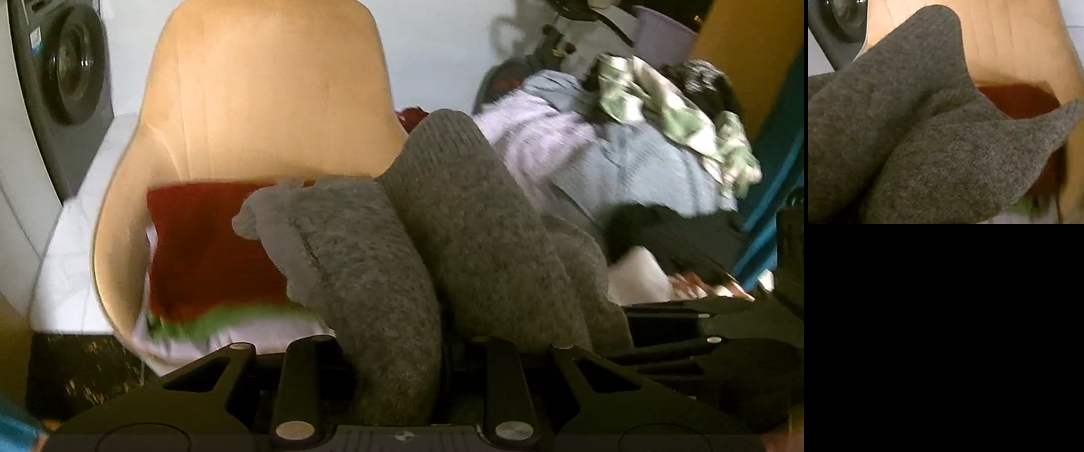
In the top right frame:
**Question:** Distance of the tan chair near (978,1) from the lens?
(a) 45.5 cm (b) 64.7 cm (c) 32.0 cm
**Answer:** b

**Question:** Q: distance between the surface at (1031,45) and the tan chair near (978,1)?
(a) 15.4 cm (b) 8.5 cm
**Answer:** a

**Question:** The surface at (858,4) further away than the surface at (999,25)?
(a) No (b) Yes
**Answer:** b

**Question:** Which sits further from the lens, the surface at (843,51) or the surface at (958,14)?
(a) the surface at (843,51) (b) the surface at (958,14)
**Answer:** a

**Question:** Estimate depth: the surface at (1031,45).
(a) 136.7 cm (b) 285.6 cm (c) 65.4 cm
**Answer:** c

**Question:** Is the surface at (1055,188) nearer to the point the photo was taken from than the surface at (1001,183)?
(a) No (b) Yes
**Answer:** a

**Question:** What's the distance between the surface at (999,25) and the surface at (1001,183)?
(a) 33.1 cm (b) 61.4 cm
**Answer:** b

